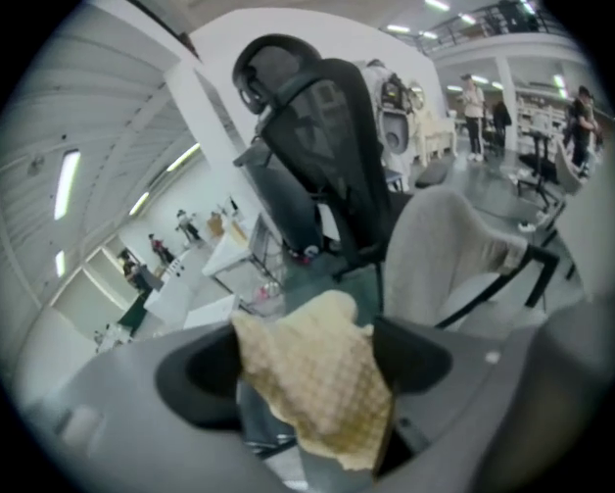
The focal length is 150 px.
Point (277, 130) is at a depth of 43.9cm.
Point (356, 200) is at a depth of 46.7cm.
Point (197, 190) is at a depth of 388.8cm.
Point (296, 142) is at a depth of 44.5cm.
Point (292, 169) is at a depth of 60.3cm.
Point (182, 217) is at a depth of 405.4cm.
